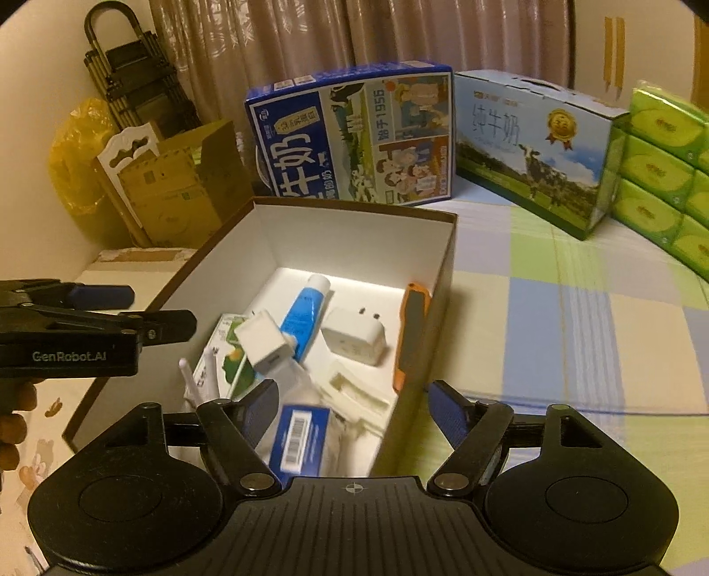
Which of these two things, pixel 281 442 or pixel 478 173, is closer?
pixel 281 442

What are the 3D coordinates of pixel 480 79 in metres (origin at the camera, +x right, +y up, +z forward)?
(0.196, 0.347, 0.396)

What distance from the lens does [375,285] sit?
40.9cm

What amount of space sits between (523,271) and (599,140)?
213 mm

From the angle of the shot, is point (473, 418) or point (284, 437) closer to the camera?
point (473, 418)

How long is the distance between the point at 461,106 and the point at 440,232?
311 mm

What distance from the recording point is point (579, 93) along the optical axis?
0.338m

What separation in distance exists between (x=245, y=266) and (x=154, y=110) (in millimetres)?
1503

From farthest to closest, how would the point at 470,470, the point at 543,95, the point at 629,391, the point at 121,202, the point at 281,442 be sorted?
the point at 121,202 > the point at 543,95 > the point at 629,391 > the point at 281,442 > the point at 470,470

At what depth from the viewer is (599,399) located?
0.261 m

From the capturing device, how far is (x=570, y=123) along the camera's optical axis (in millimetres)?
318

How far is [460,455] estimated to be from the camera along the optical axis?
0.066 m

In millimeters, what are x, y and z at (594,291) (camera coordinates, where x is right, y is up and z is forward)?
(314, 19, 349)

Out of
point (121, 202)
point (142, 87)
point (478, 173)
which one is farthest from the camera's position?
point (142, 87)

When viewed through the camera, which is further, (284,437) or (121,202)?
(121,202)

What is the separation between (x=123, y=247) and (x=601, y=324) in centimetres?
163.0

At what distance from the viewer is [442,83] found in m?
0.366

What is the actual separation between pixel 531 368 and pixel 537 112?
0.345m

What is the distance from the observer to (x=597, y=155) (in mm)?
311

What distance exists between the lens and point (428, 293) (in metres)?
0.380

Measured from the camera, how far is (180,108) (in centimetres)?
136.5

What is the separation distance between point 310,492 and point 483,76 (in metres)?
0.571

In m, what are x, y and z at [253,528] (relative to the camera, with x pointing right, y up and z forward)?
(-0.016, -0.037, 0.044)
